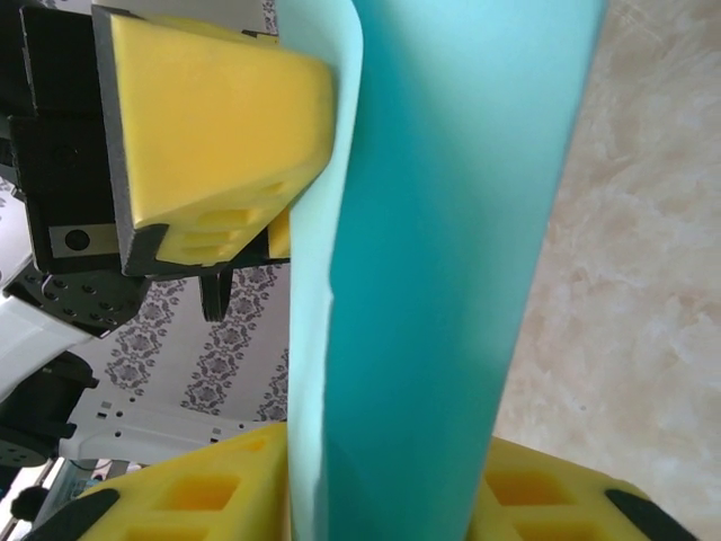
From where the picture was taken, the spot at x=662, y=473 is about 0.258 m away.
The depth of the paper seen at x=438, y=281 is 0.052 m.
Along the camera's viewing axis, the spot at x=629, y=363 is 0.301 m out.
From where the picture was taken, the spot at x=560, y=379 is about 0.349 m away.
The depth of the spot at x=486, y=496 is 0.062 m.
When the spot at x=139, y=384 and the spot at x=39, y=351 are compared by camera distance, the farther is the spot at x=139, y=384.
